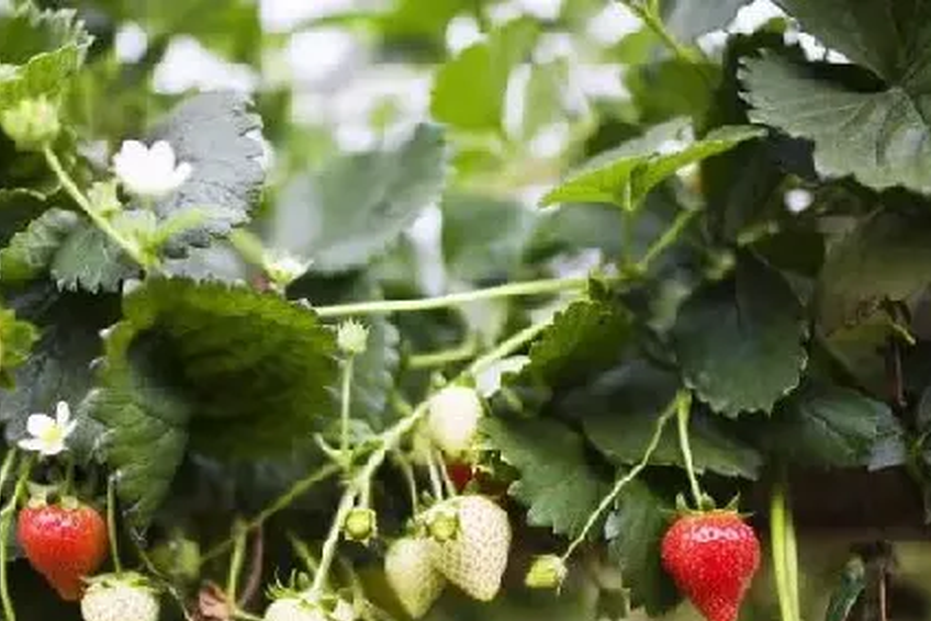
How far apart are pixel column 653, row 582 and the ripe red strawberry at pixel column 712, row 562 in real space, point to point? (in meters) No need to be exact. Best guess: 0.03 m.
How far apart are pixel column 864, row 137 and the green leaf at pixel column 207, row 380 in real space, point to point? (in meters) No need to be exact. Best guess: 0.22 m.
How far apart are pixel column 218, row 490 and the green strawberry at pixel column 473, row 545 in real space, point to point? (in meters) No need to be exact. Best guess: 0.12 m.
